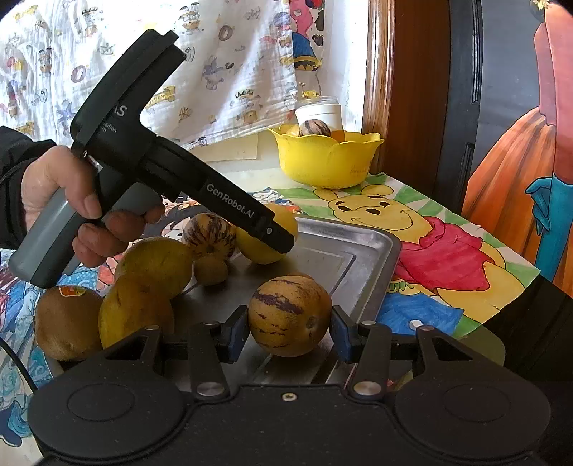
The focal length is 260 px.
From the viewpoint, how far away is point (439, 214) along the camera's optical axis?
15.40 inches

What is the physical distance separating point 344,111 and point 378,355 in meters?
0.65

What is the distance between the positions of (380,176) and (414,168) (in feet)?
0.46

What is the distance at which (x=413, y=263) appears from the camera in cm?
26.5

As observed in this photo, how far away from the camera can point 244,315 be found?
0.13 m

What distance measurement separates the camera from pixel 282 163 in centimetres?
48.5

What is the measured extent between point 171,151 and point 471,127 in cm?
67.6

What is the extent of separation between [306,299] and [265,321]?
0.073 ft

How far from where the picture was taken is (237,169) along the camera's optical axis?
1.840 feet

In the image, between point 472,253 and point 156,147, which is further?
point 472,253

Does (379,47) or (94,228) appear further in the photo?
(379,47)

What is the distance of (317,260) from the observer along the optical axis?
0.26 metres

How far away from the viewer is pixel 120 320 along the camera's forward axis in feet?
0.42

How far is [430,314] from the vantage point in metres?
0.18

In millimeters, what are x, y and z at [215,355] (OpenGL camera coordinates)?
(-22, -32, -72)

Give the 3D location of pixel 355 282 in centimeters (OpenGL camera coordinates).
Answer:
(5.8, -3.1, -22.8)

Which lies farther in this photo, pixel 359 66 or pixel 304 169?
pixel 359 66

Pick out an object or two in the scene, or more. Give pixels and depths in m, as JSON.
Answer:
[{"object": "tray", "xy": [365, 258], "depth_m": 0.260}, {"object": "striped melon", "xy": [210, 235], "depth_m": 0.235}, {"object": "purple-striped melon", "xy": [290, 315], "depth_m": 0.122}, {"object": "brown kiwi", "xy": [66, 323], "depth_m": 0.120}]
